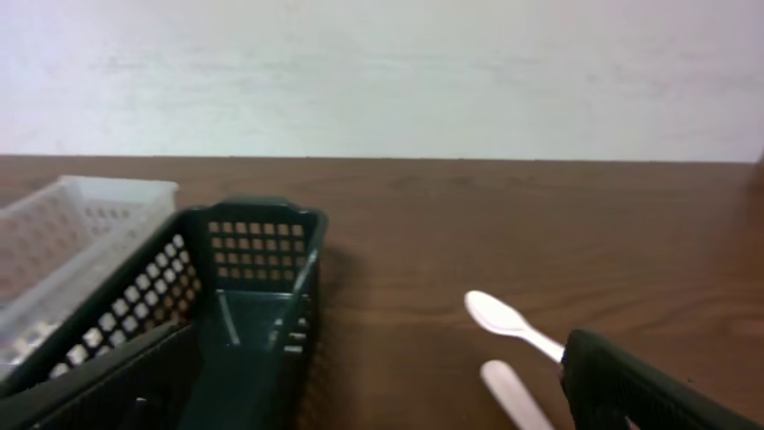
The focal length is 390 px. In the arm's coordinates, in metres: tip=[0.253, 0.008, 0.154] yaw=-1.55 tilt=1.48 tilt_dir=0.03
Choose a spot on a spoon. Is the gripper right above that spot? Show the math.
Spoon: at (501, 320)
Where the gripper would land: below the image
Gap right in the image ≈ 0.090 m
Gap up in the image ≈ 0.166 m
Image right, in the arm's axes = (cos(yaw), sin(yaw)) = (cos(-1.55), sin(-1.55)) = (0.021, -1.000)
Image up, in the arm's axes = (-sin(yaw), cos(yaw)) = (1.000, 0.021)
Move = gap right × image right + gap up × image up = 0.090 × (0.021, -1.000) + 0.166 × (1.000, 0.021) = (0.168, -0.087) m
Target = tip + move = (0.253, 0.008) + (0.168, -0.087) = (0.421, -0.079) m
Distance to move = √(0.168² + (-0.087)²) = 0.189 m
Lined up (within 0.02 m)? 0.189 ≥ 0.02, so no
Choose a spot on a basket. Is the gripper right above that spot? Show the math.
Basket: at (257, 257)
Where the gripper would land: below the image
Gap right in the image ≈ -0.114 m
Gap up in the image ≈ 0.206 m
Image right, in the arm's axes = (cos(yaw), sin(yaw)) = (cos(-1.55), sin(-1.55)) = (0.021, -1.000)
Image up, in the arm's axes = (-sin(yaw), cos(yaw)) = (1.000, 0.021)
Move = gap right × image right + gap up × image up = -0.114 × (0.021, -1.000) + 0.206 × (1.000, 0.021) = (0.204, 0.118) m
Target = tip + move = (0.253, 0.008) + (0.204, 0.118) = (0.457, 0.126) m
Distance to move = √(0.204² + 0.118²) = 0.236 m
Lined up (within 0.02 m)? 0.236 ≥ 0.02, so no
